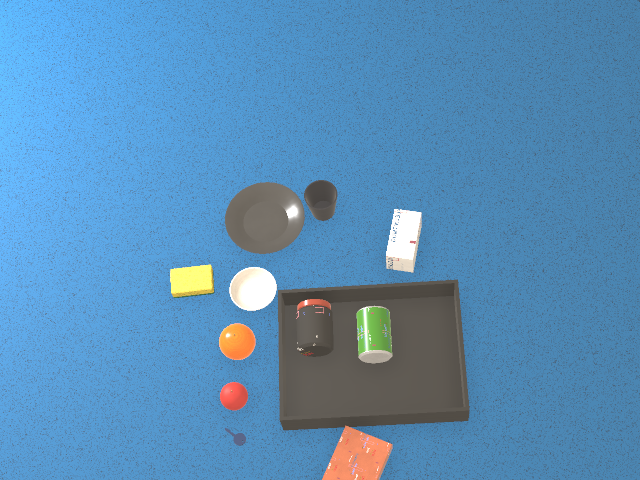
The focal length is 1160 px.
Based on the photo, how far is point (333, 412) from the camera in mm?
2525

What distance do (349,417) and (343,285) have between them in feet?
1.121

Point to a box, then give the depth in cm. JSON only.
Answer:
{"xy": [403, 240], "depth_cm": 261.6}

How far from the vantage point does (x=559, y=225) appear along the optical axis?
8.791ft

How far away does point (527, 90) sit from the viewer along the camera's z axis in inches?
111.97

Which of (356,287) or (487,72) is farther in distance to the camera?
(487,72)

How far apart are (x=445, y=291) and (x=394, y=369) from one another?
210 millimetres

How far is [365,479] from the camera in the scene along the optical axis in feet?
7.960

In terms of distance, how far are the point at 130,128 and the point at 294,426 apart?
34.95 inches

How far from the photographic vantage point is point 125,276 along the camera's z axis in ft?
8.896

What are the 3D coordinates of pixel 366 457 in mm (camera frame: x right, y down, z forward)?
(98, 459, 2446)

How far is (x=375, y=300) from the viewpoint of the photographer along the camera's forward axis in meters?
2.632

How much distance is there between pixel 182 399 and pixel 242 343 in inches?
7.36

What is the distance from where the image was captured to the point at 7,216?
2807 millimetres

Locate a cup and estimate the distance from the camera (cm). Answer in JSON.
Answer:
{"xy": [321, 199], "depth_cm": 274.8}

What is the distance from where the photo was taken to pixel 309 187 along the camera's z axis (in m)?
2.690

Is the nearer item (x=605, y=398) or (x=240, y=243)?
(x=605, y=398)

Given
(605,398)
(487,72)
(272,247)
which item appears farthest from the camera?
(487,72)

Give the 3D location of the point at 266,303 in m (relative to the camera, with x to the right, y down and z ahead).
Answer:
(-0.121, 0.144, 2.634)
